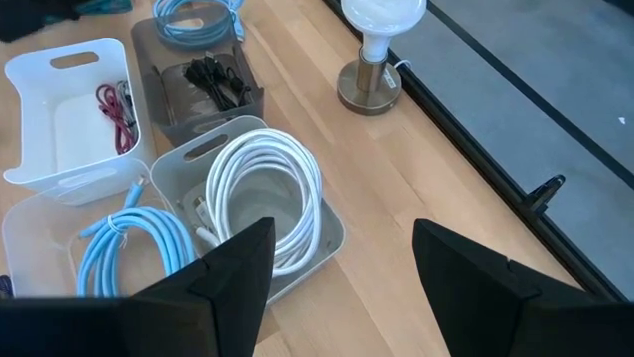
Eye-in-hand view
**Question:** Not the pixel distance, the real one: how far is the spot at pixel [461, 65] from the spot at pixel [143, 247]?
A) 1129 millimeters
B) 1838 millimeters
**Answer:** B) 1838 millimeters

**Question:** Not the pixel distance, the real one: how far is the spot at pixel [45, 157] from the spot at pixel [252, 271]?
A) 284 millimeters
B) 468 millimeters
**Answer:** B) 468 millimeters

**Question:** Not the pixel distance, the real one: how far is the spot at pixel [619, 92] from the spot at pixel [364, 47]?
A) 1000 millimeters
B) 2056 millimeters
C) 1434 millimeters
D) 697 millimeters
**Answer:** B) 2056 millimeters

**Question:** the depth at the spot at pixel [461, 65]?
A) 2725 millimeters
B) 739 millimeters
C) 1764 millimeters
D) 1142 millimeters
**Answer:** C) 1764 millimeters

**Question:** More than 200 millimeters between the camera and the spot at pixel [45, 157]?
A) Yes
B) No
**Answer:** A) Yes

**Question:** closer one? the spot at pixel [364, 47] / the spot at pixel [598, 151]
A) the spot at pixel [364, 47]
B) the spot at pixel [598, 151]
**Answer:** A) the spot at pixel [364, 47]

